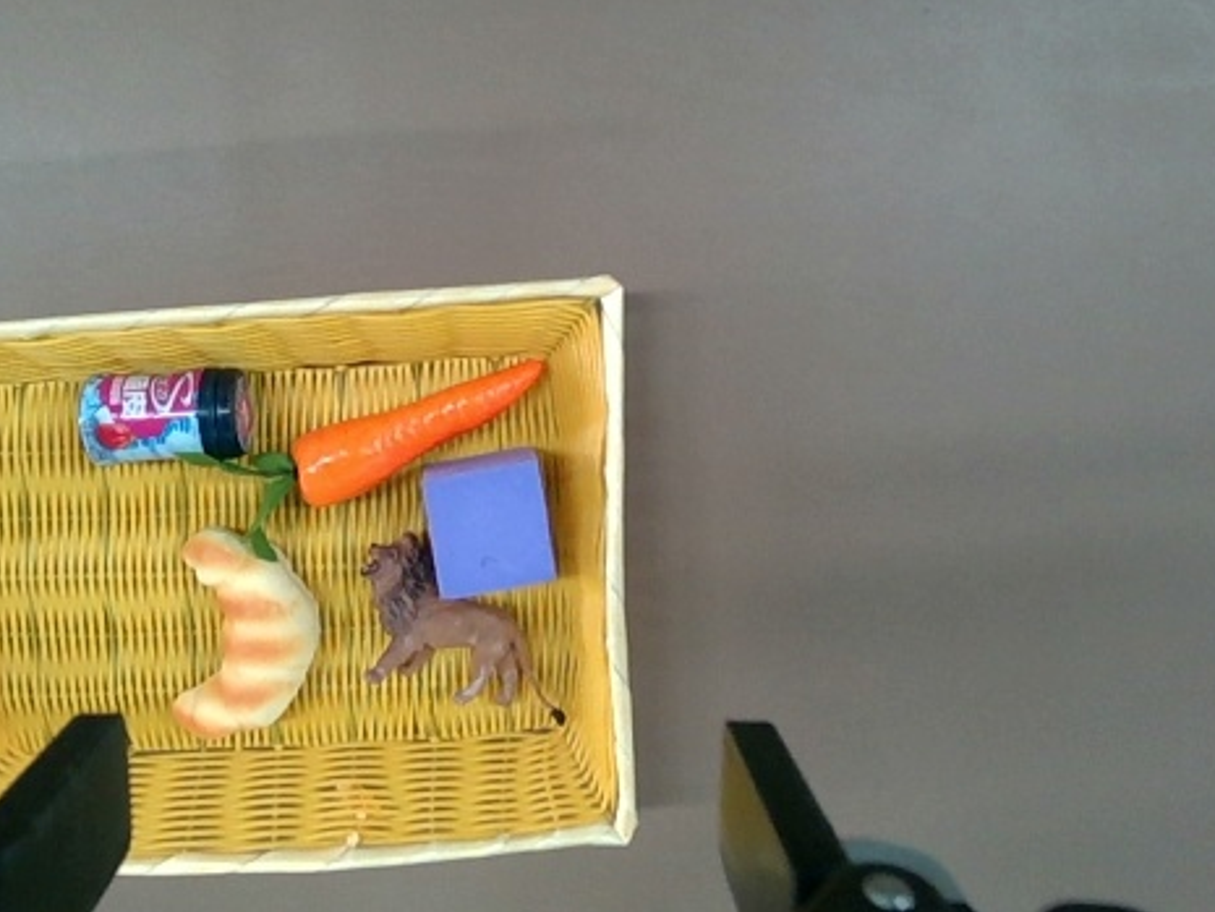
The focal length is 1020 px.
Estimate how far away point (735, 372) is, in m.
0.560
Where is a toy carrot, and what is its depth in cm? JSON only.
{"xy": [354, 456], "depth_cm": 52.7}
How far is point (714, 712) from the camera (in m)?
0.578
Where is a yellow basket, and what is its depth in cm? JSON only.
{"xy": [35, 599], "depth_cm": 56.8}
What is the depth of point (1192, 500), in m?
0.565
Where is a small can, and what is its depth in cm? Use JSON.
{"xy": [178, 411], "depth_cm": 51.0}
